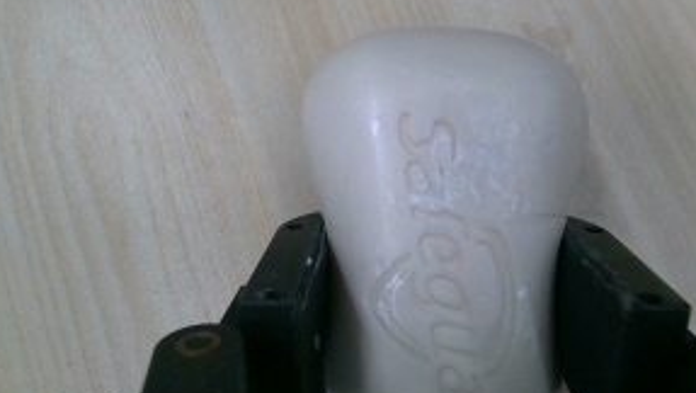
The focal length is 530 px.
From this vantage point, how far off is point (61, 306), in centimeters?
Maybe 13.2 centimetres.

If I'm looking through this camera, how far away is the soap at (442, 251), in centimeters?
Estimated at 7.3 centimetres.

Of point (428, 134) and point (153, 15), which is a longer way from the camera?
That's point (153, 15).

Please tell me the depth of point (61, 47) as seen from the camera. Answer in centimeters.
Roughly 13.8 centimetres.

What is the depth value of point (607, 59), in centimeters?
I'd estimate 13.0 centimetres.

